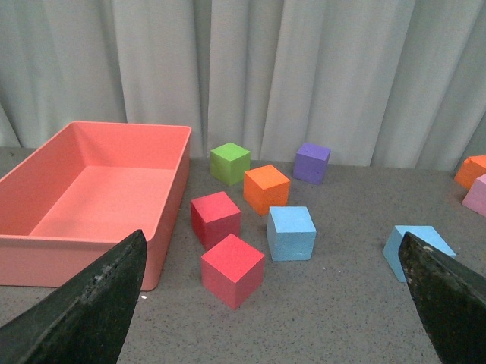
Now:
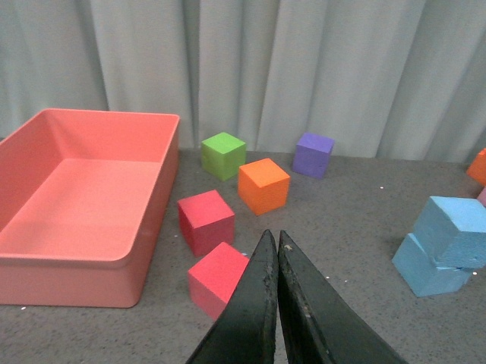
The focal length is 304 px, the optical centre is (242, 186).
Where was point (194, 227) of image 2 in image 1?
[206, 221]
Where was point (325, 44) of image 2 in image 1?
[321, 64]
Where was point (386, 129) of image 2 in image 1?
[379, 139]
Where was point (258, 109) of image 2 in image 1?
[261, 122]
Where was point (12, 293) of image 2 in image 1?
[51, 275]
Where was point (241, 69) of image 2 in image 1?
[246, 86]
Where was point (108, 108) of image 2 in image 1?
[126, 122]
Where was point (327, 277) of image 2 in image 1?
[324, 268]
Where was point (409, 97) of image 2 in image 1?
[399, 110]
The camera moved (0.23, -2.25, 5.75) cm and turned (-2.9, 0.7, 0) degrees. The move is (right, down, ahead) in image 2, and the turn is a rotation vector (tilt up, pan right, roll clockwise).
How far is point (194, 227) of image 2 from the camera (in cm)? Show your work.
Match in image 1: (206, 221)
Lens distortion: small
Without the rotation = (206, 221) rotated by (2.9, -0.7, 0) degrees = (202, 206)
Parallax in y = 206 − 227 = -21 px
Pixels from centre = 206 − 186 = 20 px
Depth = (focal length × move down − pixels from centre × move ahead) / parallax = (304 × (-2.25) − 20 × 5.75) / (-21) = (-684 − 115) / (-21) = -799 / (-21) = 38.0 cm
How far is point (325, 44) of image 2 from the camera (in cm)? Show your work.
Match in image 1: (321, 64)
Lens distortion: small
Without the rotation = (321, 64) rotated by (2.9, -0.7, 0) degrees = (319, 46)
Parallax in x = 319 − 325 = -6 px, too small to triangulate
Depth by eye ≈ 54.7 cm
